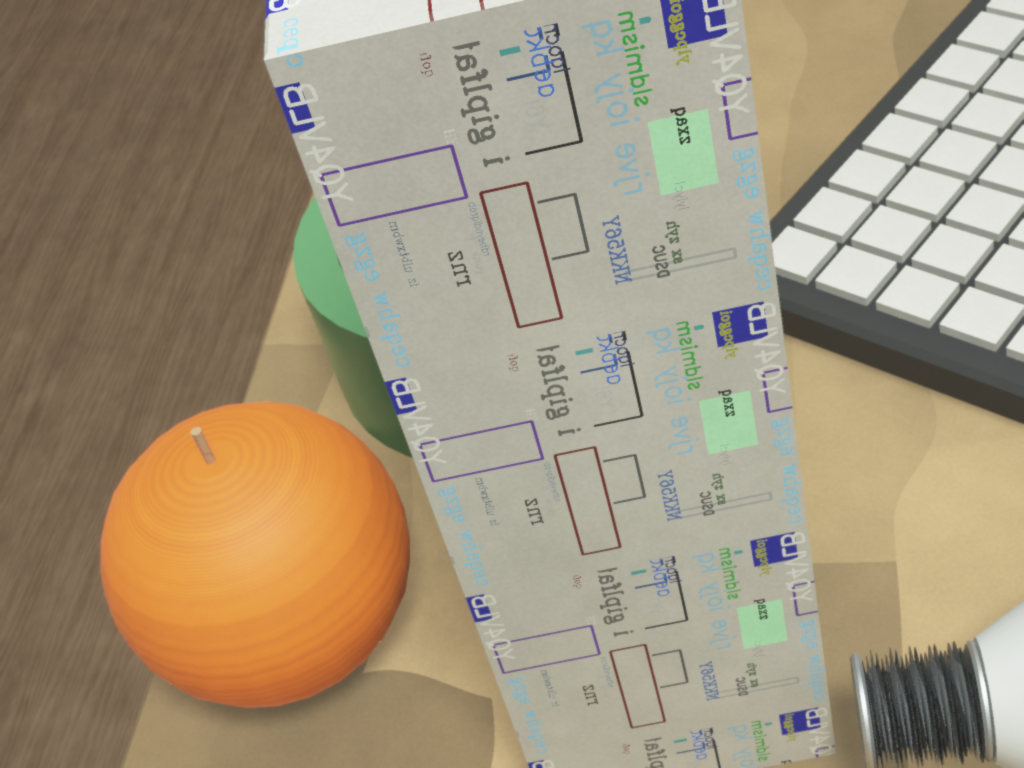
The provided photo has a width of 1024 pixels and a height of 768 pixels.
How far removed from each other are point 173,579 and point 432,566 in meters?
0.085

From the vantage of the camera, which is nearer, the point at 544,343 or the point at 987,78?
the point at 544,343

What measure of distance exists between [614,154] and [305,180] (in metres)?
1.807

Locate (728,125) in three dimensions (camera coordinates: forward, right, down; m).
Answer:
(0.247, 0.032, -0.039)

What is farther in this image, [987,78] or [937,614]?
[987,78]

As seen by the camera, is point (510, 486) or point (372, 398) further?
point (372, 398)

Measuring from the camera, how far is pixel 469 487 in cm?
29.8

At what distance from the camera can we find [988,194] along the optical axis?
46.5 centimetres

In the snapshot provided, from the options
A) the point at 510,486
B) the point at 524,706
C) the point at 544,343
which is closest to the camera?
the point at 544,343

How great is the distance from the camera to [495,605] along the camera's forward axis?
0.323m

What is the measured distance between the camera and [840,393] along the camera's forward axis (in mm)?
447

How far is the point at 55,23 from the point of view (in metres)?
2.420

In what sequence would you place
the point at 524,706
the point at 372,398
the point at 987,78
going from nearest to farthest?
the point at 524,706
the point at 372,398
the point at 987,78

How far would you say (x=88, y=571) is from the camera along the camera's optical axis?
5.385 ft

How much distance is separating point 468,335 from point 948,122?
272mm

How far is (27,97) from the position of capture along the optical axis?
7.518 ft

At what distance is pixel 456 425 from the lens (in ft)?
0.940

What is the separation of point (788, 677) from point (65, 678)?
1313 mm

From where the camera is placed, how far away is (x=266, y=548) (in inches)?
14.50

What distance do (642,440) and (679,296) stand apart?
0.034m

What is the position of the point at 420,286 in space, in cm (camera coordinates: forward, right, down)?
(26.4, -1.5, -1.6)

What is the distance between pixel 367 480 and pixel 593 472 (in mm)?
103

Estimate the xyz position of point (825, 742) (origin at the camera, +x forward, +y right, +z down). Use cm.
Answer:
(36.8, 7.0, 8.0)
